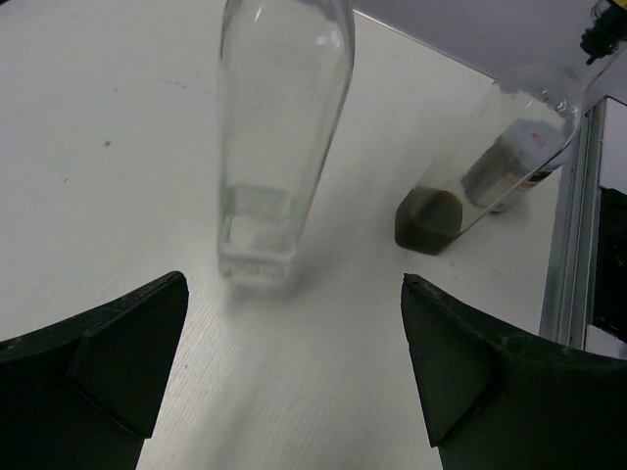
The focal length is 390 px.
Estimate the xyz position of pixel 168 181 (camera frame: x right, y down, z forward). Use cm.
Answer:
(-13.8, -5.7, 38.4)

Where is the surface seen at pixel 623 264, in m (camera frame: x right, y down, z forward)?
(0.364, 0.030, 0.436)

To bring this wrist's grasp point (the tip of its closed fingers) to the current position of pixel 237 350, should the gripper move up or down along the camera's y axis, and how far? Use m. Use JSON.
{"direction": "down", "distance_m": 0.078}

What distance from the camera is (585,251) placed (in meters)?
0.446

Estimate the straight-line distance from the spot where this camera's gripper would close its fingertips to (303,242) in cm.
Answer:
23.4

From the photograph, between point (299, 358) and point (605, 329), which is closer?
point (299, 358)

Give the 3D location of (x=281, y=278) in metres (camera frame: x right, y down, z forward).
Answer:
(-0.023, 0.037, 0.362)

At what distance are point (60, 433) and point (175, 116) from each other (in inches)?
15.74

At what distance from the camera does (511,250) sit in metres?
0.430

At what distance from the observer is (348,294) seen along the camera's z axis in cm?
36.8

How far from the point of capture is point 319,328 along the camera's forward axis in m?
0.348

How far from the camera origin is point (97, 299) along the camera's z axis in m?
0.322

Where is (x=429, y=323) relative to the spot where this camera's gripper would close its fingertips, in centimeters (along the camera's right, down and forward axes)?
(4.2, 0.8, -3.6)

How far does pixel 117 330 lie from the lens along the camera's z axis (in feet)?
0.317

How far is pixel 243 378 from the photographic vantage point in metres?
0.317

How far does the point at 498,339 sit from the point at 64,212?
1.237 ft

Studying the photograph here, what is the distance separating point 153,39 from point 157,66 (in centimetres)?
4.6

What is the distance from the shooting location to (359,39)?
546mm

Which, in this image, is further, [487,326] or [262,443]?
[262,443]

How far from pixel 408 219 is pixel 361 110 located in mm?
181

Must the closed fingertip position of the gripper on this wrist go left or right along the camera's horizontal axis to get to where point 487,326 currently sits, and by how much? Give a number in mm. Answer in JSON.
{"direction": "right", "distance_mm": 48}

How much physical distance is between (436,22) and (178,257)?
53.1 cm

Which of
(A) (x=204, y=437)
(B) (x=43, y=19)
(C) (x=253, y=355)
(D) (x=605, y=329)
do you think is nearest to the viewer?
(A) (x=204, y=437)

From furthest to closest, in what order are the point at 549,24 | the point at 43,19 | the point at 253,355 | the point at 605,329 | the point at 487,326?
the point at 549,24
the point at 43,19
the point at 605,329
the point at 253,355
the point at 487,326

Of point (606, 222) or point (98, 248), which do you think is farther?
point (606, 222)

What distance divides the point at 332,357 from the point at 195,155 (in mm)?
248

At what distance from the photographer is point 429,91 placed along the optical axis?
1.717ft
